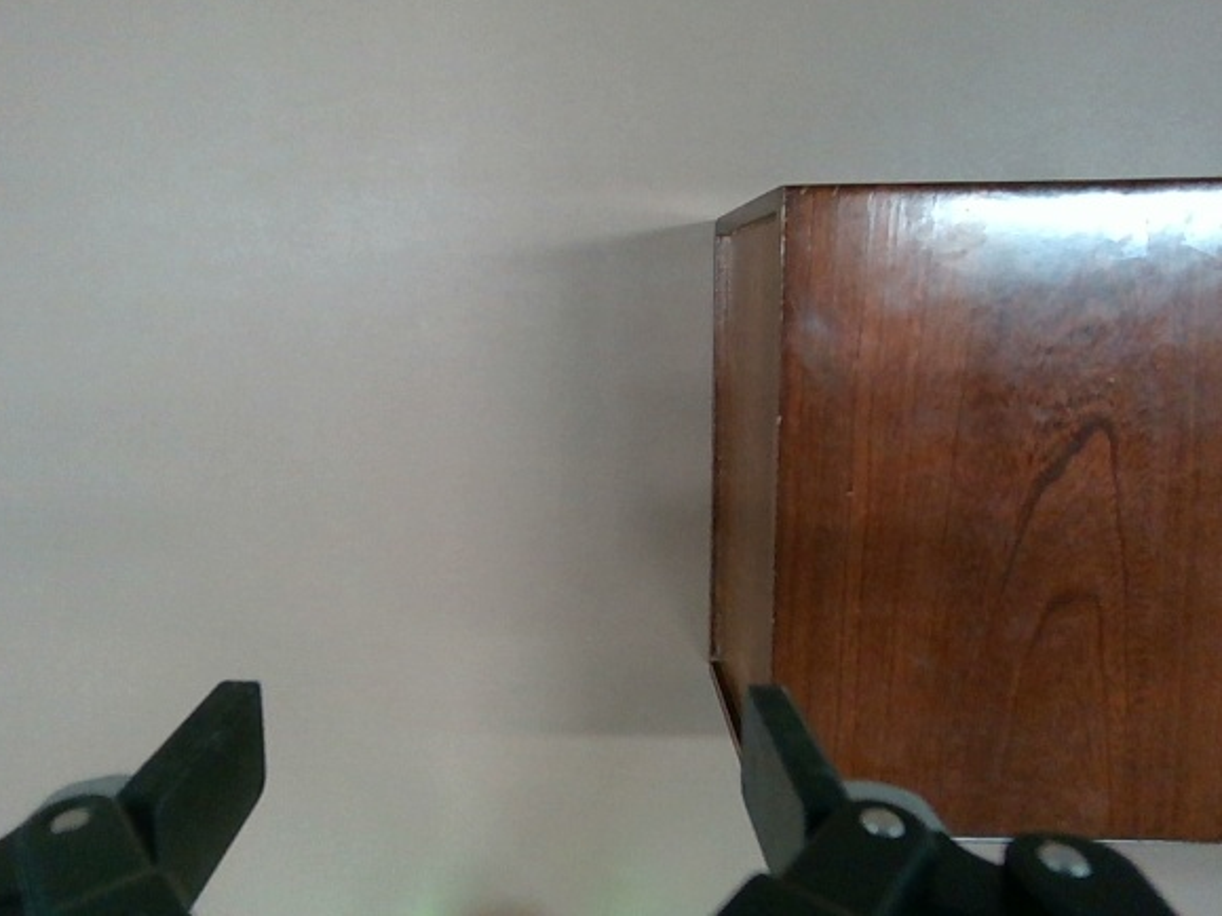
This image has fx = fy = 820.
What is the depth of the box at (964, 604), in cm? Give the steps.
Actual span: about 33.7 cm
Edge pixels: (964, 184), (964, 832)
Apparent span = 832 - 184 = 648 px
Distance from the camera = focal length * actual span / apparent span = 820 * 33.7 / 648 = 42.6 cm
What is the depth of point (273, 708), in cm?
67.1
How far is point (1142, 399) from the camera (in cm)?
39.6
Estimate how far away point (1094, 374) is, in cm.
39.5
